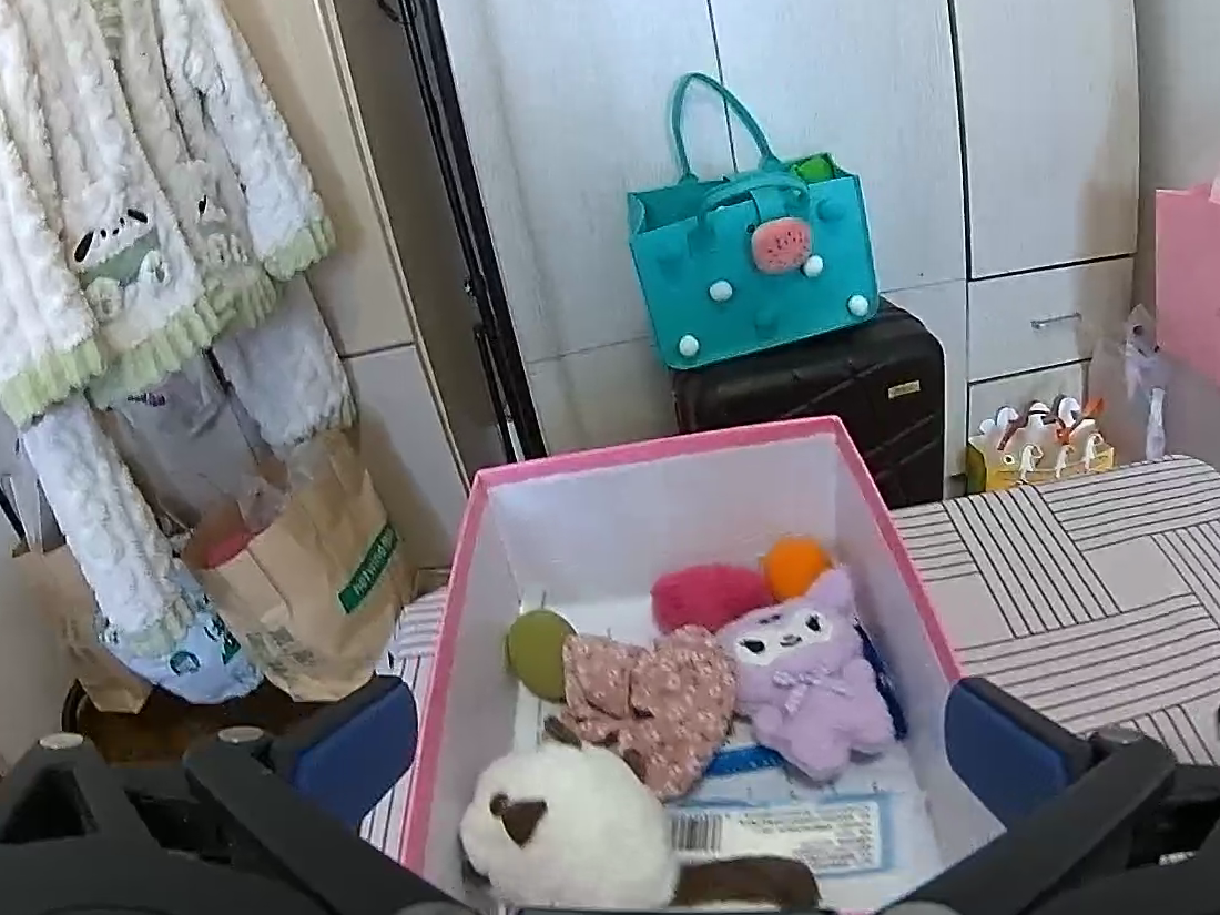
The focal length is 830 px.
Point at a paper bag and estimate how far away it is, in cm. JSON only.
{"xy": [314, 608], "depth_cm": 108.0}
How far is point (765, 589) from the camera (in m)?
0.47
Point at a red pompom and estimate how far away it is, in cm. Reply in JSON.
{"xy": [708, 593], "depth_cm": 45.3}
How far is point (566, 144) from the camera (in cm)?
104.0
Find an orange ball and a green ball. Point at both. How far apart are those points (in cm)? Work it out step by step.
Orange ball: pixel (796, 566), depth ≈ 46.5 cm
Green ball: pixel (538, 654), depth ≈ 43.6 cm
Difference across the image ≈ 14.9 cm
Depth difference = 46.5 - 43.6 = 2.9 cm
Total distance = √(difference across the image² + depth difference²) = √(14.9² + 2.9²) = 15.2 cm
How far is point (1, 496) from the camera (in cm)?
108.7
